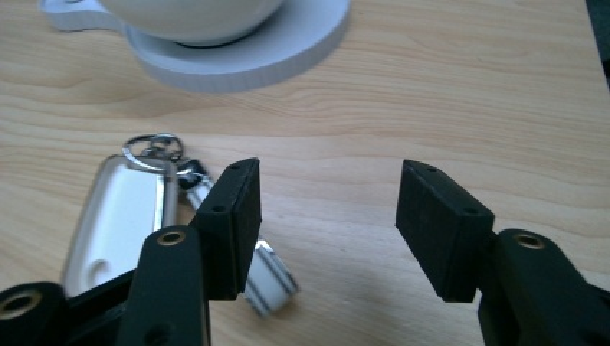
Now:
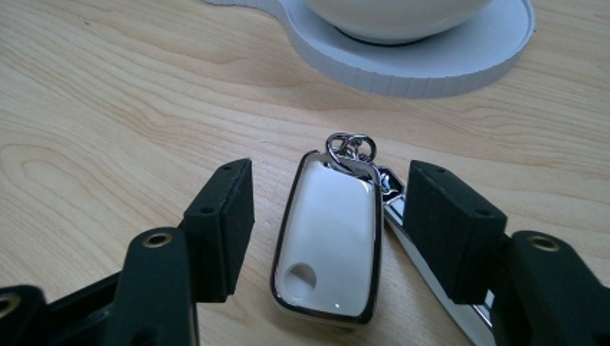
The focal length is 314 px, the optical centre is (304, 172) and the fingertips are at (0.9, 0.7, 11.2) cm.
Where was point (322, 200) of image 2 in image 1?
[124, 198]
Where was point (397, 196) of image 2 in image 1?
[200, 183]
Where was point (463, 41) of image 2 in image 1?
[283, 30]
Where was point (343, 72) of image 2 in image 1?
[171, 78]
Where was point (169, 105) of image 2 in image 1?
[7, 136]
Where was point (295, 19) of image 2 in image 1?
[133, 36]
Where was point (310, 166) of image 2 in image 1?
[113, 170]
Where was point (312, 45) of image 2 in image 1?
[143, 57]
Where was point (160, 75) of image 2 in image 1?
[3, 108]
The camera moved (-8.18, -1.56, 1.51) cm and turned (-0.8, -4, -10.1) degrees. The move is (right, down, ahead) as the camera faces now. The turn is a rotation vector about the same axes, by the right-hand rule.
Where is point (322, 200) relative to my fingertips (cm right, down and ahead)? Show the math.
Same point in image 1: (124, 198)
Lens distortion: small
With the camera's turn undone = (124, 198) rotated by (0.8, 4, 10.1) degrees = (151, 164)
Disparity in x = 151 − 322 = -171 px
Pixels from centre = 151 − 304 = -153 px
Depth = (focal length × move right − pixels from centre × move ahead) ÷ disparity = (314 × (-8.18) − (-153) × 1.51) ÷ (-171) = (-2568.52 − (-231.03)) ÷ (-171) = -2337.49 ÷ (-171) = 13.7 cm
Right of the camera = (x − centre x) × depth ÷ focal length = (322 − 304) × 13.7 ÷ 314 = 0.8 cm
Down from the camera = (y − centre y) × depth ÷ focal length = (200 − 172) × 13.7 ÷ 314 = 1.2 cm
From the fingertips = (right, down, depth) − fingertips = (0.8, 1.2, 13.7) − (0.9, 0.7, 11.2) = (-0.1, 0.5, 2.5) cm
Would closing now pinch that exact spot? no
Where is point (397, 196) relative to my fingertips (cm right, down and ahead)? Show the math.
Same point in image 1: (200, 183)
Lens distortion: small
With the camera's turn undone = (200, 183) rotated by (0.8, 4, 10.1) degrees = (224, 162)
Disparity in x = 224 − 397 = -173 px
Pixels from centre = 224 − 304 = -80 px
Depth = (focal length × move right − pixels from centre × move ahead) ÷ disparity = (314 × (-8.18) − (-80) × 1.51) ÷ (-173) = (-2568.52 − (-120.8)) ÷ (-173) = -2447.72 ÷ (-173) = 14.1 cm
Right of the camera = (x − centre x) × depth ÷ focal length = (397 − 304) × 14.1 ÷ 314 = 4.2 cm
Down from the camera = (y − centre y) × depth ÷ focal length = (196 − 172) × 14.1 ÷ 314 = 1.1 cm
From the fingertips = (right, down, depth) − fingertips = (4.2, 1.1, 14.1) − (0.9, 0.7, 11.2) = (3.3, 0.4, 2.9) cm
Would closing now pinch that exact spot? no
